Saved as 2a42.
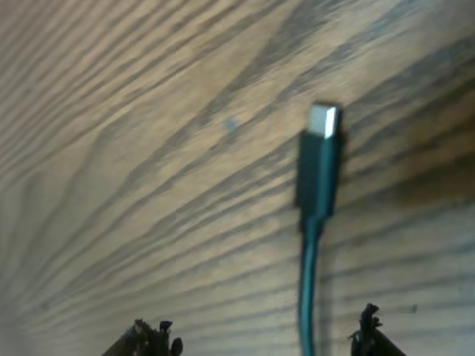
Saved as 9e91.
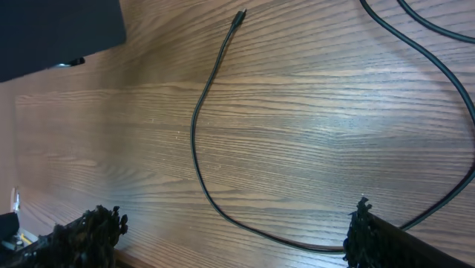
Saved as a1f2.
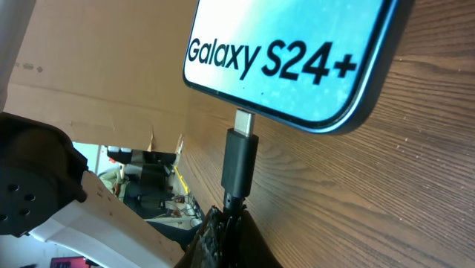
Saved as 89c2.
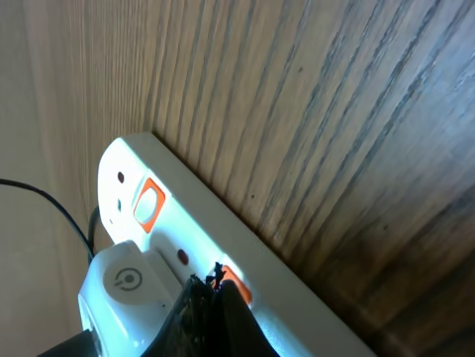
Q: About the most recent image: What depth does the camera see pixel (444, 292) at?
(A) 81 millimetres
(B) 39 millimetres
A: A
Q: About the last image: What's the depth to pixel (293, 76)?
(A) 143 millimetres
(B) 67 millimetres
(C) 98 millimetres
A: C
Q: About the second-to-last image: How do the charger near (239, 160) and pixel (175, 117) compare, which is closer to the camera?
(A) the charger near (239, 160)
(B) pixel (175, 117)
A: A
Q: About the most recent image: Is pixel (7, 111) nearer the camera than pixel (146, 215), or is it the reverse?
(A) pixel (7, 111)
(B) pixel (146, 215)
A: B
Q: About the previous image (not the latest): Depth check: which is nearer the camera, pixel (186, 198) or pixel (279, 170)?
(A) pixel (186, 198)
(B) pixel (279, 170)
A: B
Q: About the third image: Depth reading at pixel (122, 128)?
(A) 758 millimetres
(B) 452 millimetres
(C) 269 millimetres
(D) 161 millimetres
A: A
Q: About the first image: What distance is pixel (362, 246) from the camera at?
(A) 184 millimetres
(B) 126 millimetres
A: B
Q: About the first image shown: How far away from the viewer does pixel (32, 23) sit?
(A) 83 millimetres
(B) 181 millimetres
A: B
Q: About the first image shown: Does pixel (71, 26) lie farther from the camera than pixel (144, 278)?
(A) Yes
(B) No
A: B
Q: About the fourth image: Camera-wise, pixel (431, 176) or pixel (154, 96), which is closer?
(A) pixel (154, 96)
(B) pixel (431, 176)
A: B
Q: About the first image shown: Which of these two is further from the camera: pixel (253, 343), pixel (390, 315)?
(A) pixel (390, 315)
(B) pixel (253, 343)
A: B
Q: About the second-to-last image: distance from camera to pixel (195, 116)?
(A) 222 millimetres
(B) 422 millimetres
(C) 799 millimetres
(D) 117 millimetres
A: C
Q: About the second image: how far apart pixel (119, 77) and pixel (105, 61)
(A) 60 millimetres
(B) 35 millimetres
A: A
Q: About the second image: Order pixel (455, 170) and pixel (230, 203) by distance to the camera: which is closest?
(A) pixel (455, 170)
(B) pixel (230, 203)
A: A
